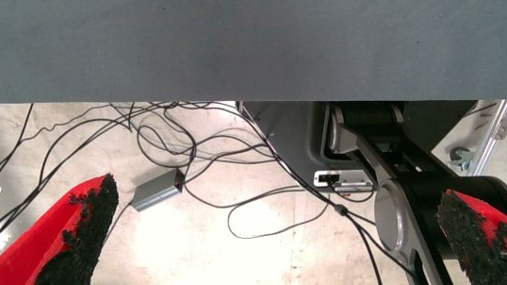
Query: What size is the small grey box seen at (x=165, y=186) along its longest edge (metres)? Format: JSON
Result: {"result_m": 0.23}
Query: What's the z-distance of the small grey box seen at (x=165, y=186) from the camera (metres)? Format: JSON
Result: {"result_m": 1.45}
